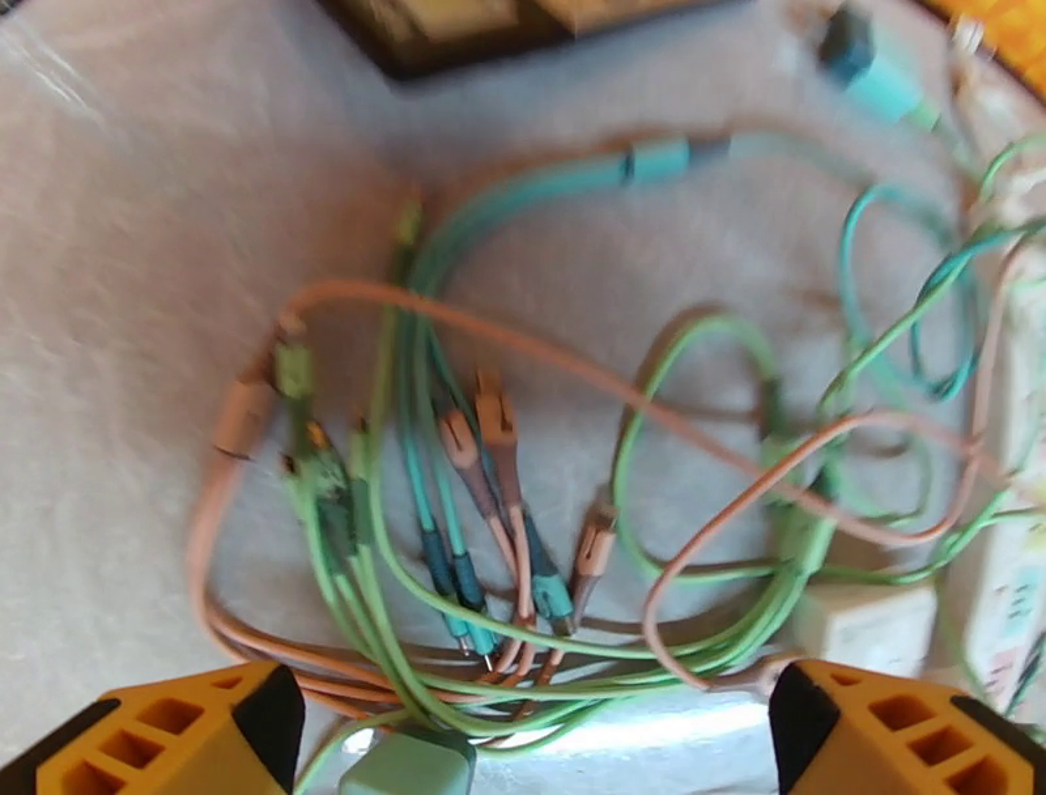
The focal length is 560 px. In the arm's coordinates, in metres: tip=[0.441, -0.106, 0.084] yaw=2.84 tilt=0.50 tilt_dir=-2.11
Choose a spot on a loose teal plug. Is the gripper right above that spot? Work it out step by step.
Loose teal plug: at (553, 599)
Where the gripper would land: (504, 584)
Error right in the picture ≈ 0.014 m
Error up in the picture ≈ -0.003 m
Picture right, in the arm's axes = (cos(yaw), sin(yaw)) = (cos(2.84), sin(2.84)) = (-0.955, 0.297)
Picture up, in the arm's axes = (-sin(yaw), cos(yaw)) = (-0.297, -0.955)
Move = error right × picture right + error up × picture up = 0.014 × (-0.955, 0.297) + (-0.003) × (-0.297, -0.955) = (-0.012, 0.007) m
Target = tip + move = (0.441, -0.106) + (-0.012, 0.007) = (0.429, -0.099) m
Length of the move = √((-0.012)² + 0.007²) = 0.014 m
Lined up (within 0.02 m)? 0.014 < 0.02, so yes
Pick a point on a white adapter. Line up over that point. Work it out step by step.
White adapter: at (871, 625)
Where the gripper would land: (504, 584)
Error right in the picture ≈ 0.117 m
Error up in the picture ≈ -0.019 m
Picture right, in the arm's axes = (cos(yaw), sin(yaw)) = (cos(2.84), sin(2.84)) = (-0.955, 0.297)
Picture up, in the arm's axes = (-sin(yaw), cos(yaw)) = (-0.297, -0.955)
Move = error right × picture right + error up × picture up = 0.117 × (-0.955, 0.297) + (-0.019) × (-0.297, -0.955) = (-0.106, 0.053) m
Target = tip + move = (0.441, -0.106) + (-0.106, 0.053) = (0.335, -0.053) m
Length of the move = √((-0.106)² + 0.053²) = 0.119 m
Lined up before moving (within 0.02 m)? 0.119 ≥ 0.02, so no
